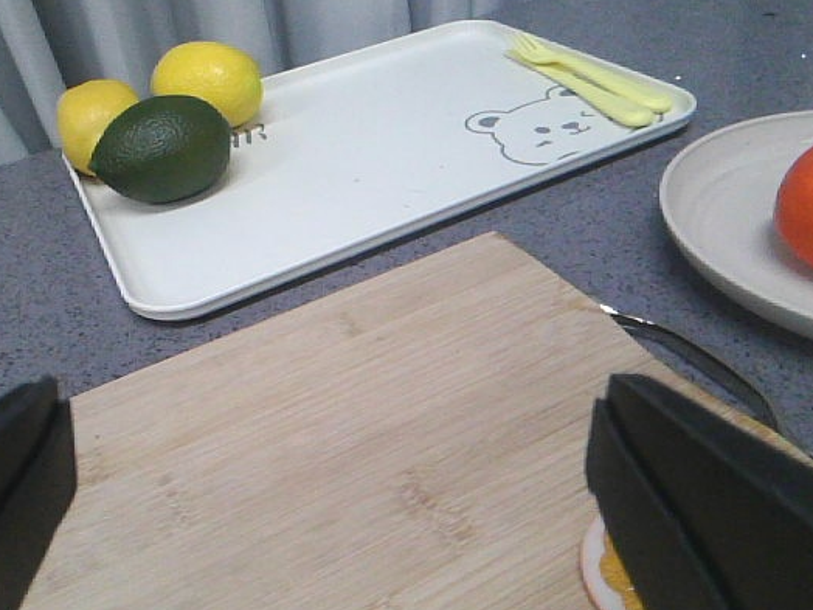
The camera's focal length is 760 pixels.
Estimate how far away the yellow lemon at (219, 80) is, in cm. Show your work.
Physical size ≈ 7.4 cm
Endpoints: (164, 57), (261, 98)
Size in pixels = √((261 − 164)² + (98 − 57)²) = 105 px
Distance from the camera = focal length × physical size ÷ size in pixels = 760 × 7.4 ÷ 105 = 53.6 cm
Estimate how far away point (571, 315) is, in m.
0.329
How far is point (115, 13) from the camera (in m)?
0.591
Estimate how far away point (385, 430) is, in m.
0.290
